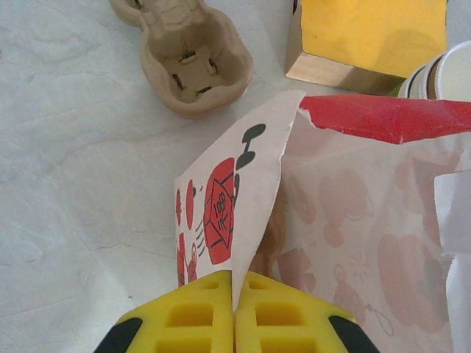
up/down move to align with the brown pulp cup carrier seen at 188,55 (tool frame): up by 0.053 m
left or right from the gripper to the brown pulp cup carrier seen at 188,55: left
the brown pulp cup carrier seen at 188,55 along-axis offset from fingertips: 0.293 m
